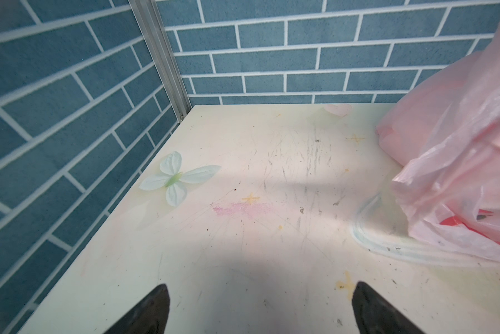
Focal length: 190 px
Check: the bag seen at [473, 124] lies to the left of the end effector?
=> no
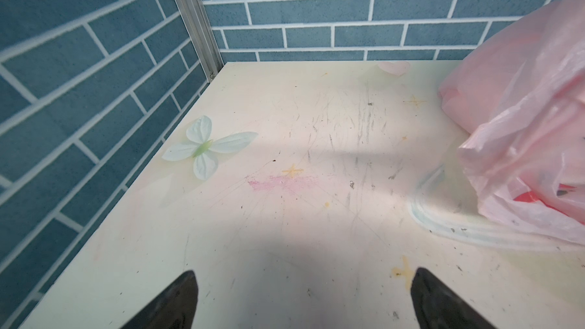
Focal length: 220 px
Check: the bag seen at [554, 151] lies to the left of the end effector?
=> no
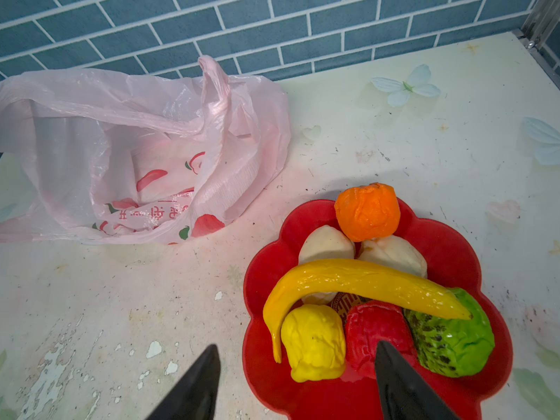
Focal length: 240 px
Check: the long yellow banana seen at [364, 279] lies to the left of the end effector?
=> no
